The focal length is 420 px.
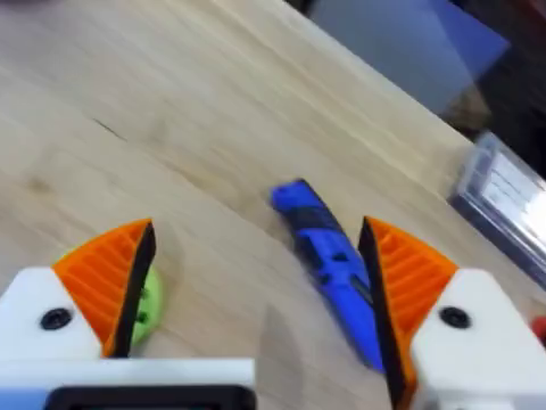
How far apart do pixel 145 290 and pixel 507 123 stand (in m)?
2.395

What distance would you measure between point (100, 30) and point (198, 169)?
183 millimetres

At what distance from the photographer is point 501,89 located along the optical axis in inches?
92.46

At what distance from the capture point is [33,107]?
37.0 centimetres

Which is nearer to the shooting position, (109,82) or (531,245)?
(109,82)

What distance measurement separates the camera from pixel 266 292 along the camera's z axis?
40.3 centimetres

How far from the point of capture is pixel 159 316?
0.354 m

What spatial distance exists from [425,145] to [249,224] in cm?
29.7

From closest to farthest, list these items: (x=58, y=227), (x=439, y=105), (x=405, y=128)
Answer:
(x=58, y=227) → (x=405, y=128) → (x=439, y=105)

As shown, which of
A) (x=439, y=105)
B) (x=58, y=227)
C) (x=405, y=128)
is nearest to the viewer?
(x=58, y=227)

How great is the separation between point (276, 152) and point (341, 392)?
0.253 m

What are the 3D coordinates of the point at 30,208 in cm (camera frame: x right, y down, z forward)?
(-20.4, 0.3, 33.9)

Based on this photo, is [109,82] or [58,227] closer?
[58,227]

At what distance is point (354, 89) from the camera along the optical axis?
22.02 inches

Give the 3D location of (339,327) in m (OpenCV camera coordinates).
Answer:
(0.066, 0.122, 0.421)

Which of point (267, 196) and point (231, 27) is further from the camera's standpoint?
point (231, 27)

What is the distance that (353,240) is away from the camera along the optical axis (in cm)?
46.7

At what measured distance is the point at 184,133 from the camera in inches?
16.82

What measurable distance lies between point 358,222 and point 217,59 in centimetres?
24.9

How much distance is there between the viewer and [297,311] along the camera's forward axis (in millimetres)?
408

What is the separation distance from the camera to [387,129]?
0.557 meters

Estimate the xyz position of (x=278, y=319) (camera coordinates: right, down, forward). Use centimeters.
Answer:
(0.4, 10.8, 39.7)

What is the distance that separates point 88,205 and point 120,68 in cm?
15.4
